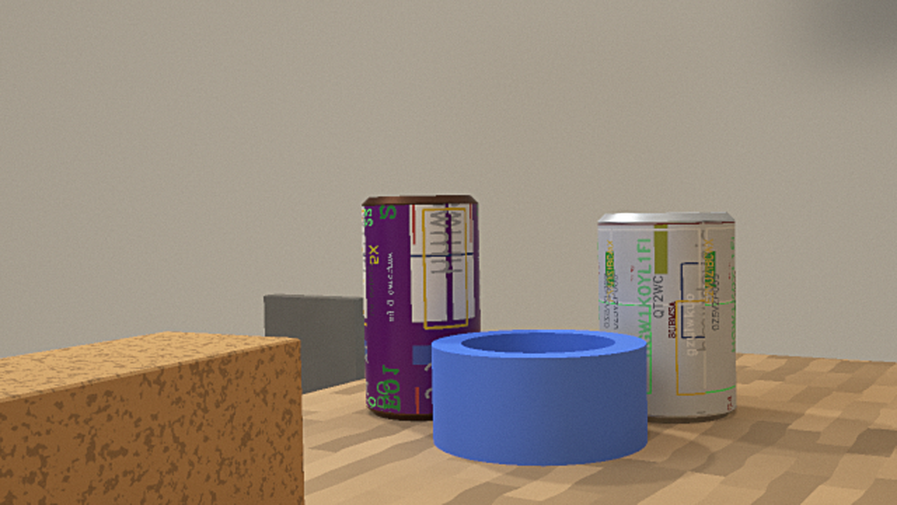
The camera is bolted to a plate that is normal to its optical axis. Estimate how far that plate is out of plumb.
About 2°.
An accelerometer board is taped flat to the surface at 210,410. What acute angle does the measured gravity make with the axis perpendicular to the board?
About 90°.
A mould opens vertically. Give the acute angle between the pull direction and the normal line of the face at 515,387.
About 90°.
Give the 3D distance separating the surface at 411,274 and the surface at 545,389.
About 12.2 centimetres.
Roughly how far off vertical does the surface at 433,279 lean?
About 0°.
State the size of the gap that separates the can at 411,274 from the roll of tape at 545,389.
About 1.0 centimetres.
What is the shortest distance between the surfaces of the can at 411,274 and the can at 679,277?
About 6.6 centimetres.
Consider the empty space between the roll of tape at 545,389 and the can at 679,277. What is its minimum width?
About 0.9 centimetres.
